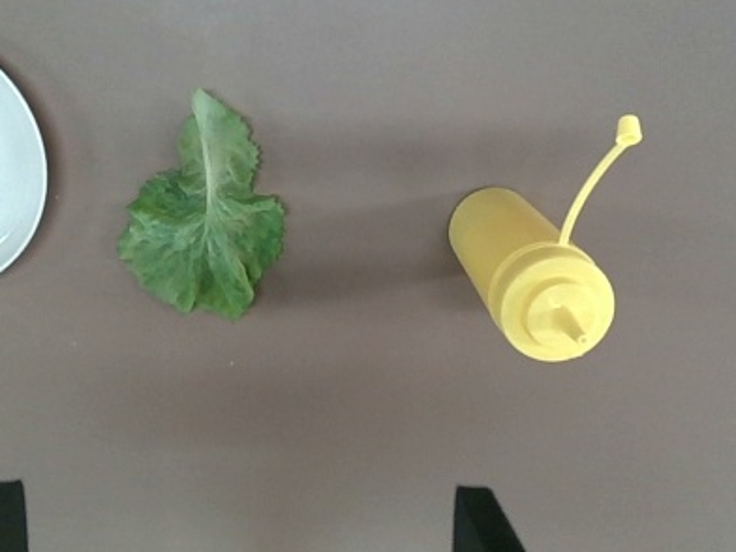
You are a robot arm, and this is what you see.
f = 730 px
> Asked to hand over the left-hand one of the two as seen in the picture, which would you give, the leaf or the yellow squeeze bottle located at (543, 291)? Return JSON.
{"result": "the leaf"}
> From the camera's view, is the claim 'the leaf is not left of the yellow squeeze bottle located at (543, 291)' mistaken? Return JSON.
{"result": "yes"}
